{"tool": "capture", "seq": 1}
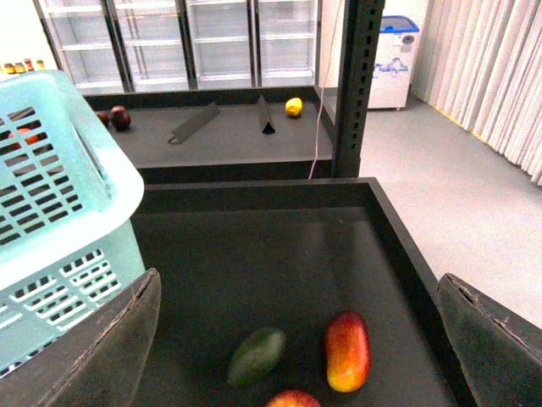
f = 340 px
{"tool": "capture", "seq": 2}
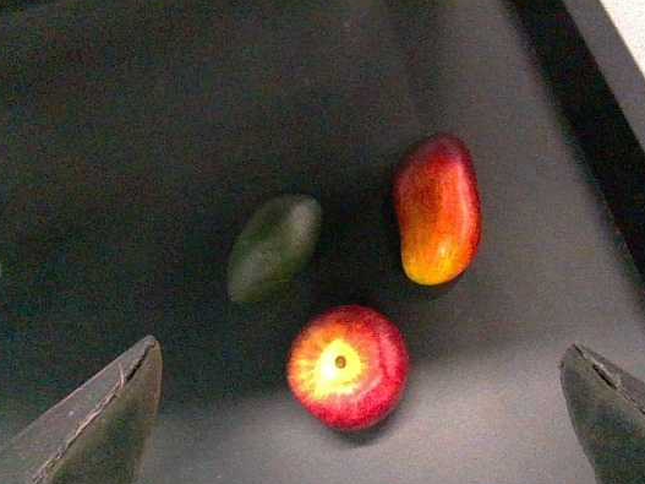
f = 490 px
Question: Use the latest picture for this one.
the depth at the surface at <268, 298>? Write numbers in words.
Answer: Fifteen inches.

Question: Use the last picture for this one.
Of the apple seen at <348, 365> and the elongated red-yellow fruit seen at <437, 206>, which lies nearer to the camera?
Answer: The apple.

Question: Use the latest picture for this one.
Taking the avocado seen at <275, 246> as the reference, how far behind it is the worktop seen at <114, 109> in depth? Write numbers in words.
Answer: Six inches.

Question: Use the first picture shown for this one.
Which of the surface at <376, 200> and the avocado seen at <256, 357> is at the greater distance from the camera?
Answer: The surface at <376, 200>.

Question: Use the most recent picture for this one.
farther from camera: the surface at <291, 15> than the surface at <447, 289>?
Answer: Yes.

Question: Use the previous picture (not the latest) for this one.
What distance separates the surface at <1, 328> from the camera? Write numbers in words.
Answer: Nine inches.

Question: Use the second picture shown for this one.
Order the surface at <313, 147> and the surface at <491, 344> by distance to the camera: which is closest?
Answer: The surface at <491, 344>.

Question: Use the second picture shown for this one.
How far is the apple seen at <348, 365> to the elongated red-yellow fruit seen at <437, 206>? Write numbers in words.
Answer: Five inches.

